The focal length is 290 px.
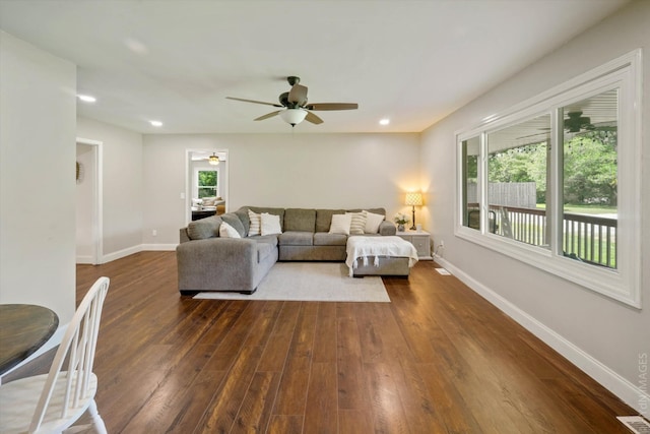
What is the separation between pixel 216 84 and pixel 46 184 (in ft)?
6.18

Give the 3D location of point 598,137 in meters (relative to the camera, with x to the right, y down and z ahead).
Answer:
(2.02, -0.58, 2.13)

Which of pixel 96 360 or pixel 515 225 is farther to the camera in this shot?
pixel 515 225

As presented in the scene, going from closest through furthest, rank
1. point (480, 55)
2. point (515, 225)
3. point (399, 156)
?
point (480, 55), point (515, 225), point (399, 156)

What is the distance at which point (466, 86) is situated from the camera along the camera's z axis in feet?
11.0

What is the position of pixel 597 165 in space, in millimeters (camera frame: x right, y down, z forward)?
(2006, -381, 2129)

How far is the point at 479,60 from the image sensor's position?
266cm

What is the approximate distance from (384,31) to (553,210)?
83.0 inches

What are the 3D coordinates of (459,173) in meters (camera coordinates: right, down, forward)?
(2.04, -0.66, 4.38)

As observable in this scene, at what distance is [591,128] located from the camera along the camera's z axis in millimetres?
2193

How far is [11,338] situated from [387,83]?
3.47 metres

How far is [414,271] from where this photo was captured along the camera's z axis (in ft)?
15.3

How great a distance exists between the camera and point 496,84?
3.28 meters

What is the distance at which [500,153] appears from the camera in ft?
11.5

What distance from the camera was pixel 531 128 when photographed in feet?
9.45

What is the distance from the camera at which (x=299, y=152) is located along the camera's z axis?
20.1 feet

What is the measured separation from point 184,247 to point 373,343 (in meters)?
2.53

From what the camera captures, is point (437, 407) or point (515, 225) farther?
point (515, 225)

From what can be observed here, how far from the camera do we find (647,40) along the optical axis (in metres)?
1.73

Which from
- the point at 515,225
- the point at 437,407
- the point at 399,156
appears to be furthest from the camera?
the point at 399,156

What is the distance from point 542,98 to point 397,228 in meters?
3.49

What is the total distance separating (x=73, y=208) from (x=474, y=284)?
15.0 feet

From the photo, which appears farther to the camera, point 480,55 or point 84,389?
point 480,55
